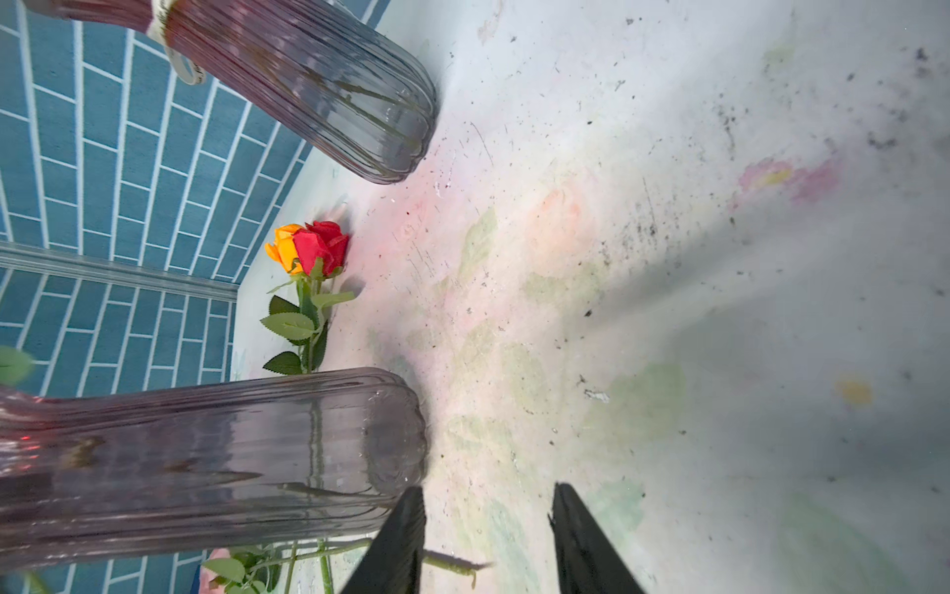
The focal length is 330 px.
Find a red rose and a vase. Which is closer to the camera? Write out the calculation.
Red rose: pixel (321, 240), depth ≈ 35.5 cm
Vase: pixel (275, 459), depth ≈ 18.4 cm
Compare the depths: 18.4 < 35.5
Answer: vase
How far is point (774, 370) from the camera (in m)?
0.115
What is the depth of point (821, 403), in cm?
10.6
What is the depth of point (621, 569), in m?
0.059
